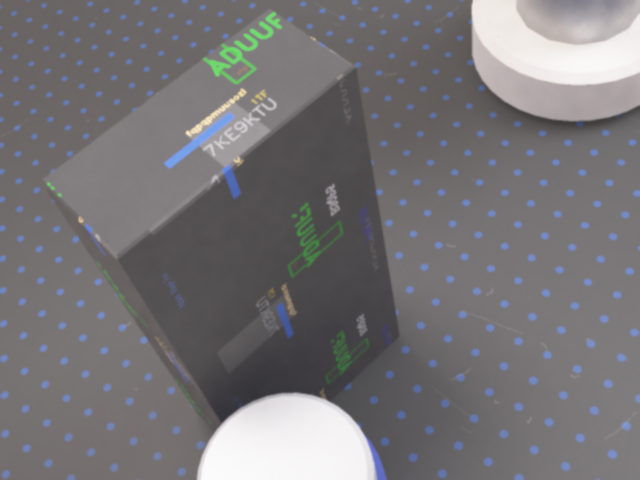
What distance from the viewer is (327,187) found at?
0.30 m

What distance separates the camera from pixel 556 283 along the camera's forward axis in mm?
417

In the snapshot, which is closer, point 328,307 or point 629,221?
point 328,307

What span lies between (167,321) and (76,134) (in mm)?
265

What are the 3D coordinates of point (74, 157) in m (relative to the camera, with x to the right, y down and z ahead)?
(-0.071, -0.024, 0.264)

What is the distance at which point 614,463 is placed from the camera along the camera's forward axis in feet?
1.21

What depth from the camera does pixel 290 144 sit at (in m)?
0.27

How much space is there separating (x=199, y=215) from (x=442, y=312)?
0.618 ft

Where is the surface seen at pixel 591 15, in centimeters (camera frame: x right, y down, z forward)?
(12.8, -10.6, 43.0)

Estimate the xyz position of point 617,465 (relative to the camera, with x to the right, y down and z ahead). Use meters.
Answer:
(0.120, 0.091, 0.369)

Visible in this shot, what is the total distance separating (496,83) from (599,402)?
0.17 metres

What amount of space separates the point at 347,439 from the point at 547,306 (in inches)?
6.14

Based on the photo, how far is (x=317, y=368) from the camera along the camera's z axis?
372 millimetres

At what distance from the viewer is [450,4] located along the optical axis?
1.715 feet

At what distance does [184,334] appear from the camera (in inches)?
11.31

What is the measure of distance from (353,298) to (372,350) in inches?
2.03

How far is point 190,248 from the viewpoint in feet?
0.86

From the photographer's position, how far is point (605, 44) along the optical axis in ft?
1.46

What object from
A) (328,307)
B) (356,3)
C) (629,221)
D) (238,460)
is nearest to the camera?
(238,460)

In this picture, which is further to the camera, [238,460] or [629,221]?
[629,221]

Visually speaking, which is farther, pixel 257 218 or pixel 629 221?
pixel 629 221

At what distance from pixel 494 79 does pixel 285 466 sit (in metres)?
0.26

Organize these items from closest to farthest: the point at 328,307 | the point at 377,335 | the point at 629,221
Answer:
the point at 328,307
the point at 377,335
the point at 629,221
